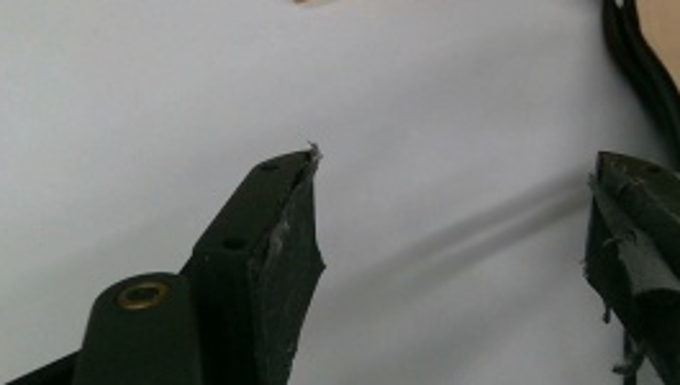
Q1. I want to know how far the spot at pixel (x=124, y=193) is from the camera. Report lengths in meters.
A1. approximately 0.184 m

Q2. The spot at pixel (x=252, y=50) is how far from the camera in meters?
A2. approximately 0.202 m

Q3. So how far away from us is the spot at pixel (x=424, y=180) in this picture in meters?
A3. approximately 0.187 m

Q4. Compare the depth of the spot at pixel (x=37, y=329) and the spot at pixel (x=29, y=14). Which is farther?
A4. the spot at pixel (x=29, y=14)

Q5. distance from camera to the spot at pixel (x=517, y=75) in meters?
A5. approximately 0.202 m

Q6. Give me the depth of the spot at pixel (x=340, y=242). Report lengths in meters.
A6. approximately 0.179 m

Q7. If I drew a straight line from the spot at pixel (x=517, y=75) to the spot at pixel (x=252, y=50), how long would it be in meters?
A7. approximately 0.097 m

